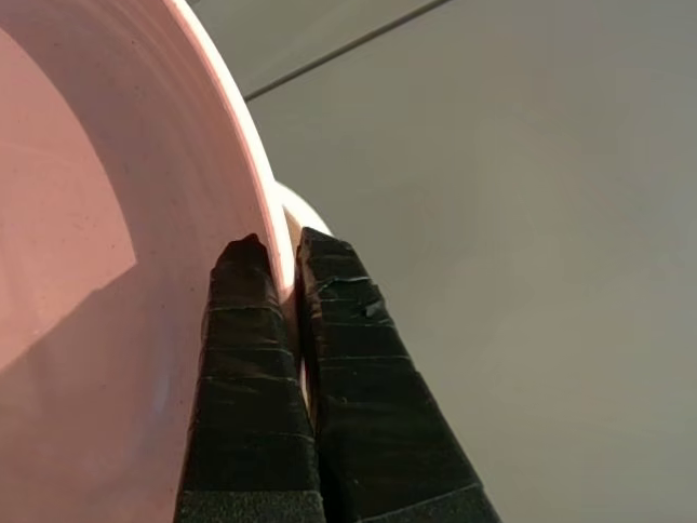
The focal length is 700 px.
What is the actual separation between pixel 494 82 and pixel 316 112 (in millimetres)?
95

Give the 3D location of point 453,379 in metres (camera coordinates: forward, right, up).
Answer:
(0.372, 0.052, -0.061)

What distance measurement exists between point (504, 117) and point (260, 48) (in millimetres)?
141

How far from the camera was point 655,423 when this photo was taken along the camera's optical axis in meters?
0.33

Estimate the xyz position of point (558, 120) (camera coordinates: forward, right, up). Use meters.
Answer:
(0.325, 0.088, 0.061)

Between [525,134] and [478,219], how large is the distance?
4.4 cm

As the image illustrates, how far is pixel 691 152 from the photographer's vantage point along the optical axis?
0.991 ft

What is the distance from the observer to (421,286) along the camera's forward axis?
372 millimetres

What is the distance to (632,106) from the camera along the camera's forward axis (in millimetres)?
309

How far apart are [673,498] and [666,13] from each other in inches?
8.03

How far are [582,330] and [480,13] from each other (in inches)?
5.88

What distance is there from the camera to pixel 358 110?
37.1 cm

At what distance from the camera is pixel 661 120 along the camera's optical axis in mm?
305

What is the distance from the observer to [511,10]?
0.33 meters

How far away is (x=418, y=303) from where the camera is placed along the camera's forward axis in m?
0.37

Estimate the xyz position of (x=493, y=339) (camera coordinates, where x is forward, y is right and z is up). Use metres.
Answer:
(0.358, 0.069, -0.039)

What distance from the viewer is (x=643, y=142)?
310 millimetres

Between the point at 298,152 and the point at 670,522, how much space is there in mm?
252
